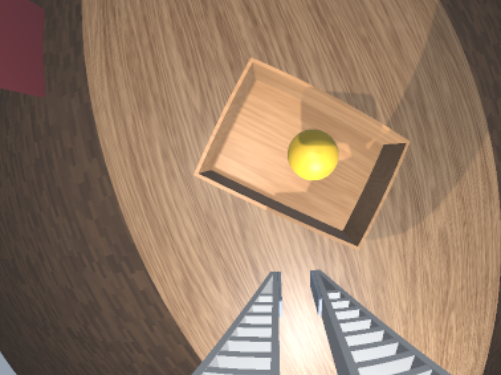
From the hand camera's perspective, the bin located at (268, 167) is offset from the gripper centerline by 2.3in up.
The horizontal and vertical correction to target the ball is 1.3in right and 2.9in up.
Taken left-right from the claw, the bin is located 0.9in left.
